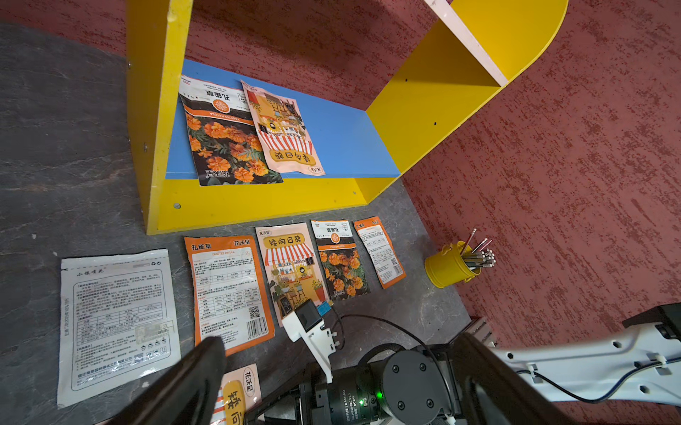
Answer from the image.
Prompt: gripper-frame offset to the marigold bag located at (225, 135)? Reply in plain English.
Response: Relative to the jaws and in their own frame, the marigold bag located at (225, 135) is 6.1in left, 1.0in up and 10.9in forward.

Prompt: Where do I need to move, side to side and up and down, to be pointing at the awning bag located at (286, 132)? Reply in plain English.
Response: For the TCP to aim directly at the awning bag located at (286, 132), the required in-plane correction is 3.5in left and 0.6in up.

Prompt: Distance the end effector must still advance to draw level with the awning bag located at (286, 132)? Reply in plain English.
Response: In the pointing direction, the distance still to close between the jaws and the awning bag located at (286, 132) is 14.0in.

